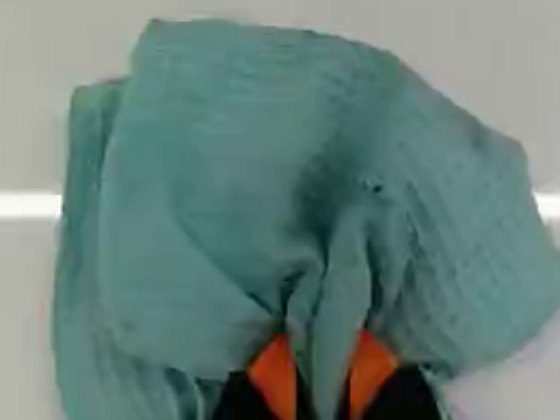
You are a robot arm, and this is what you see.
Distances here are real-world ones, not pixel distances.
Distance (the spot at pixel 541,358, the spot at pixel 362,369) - 10 centimeters
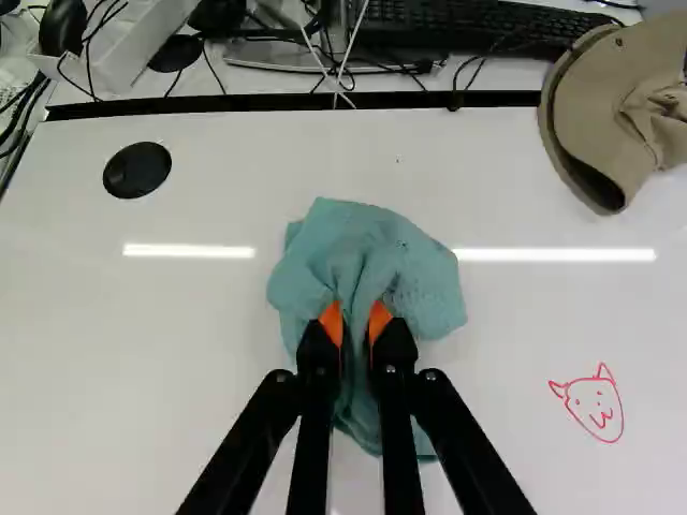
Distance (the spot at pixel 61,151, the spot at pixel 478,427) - 57 centimeters
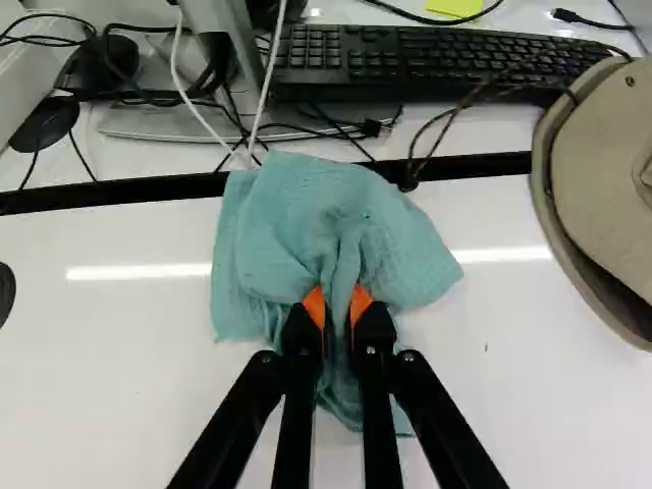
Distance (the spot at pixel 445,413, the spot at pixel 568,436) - 17 centimeters
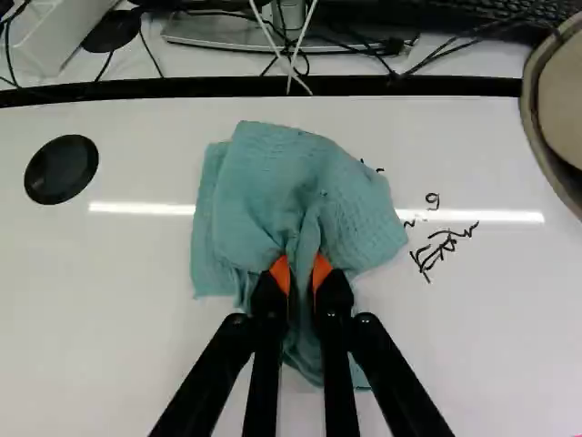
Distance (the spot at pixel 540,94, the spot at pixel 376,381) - 38 centimeters
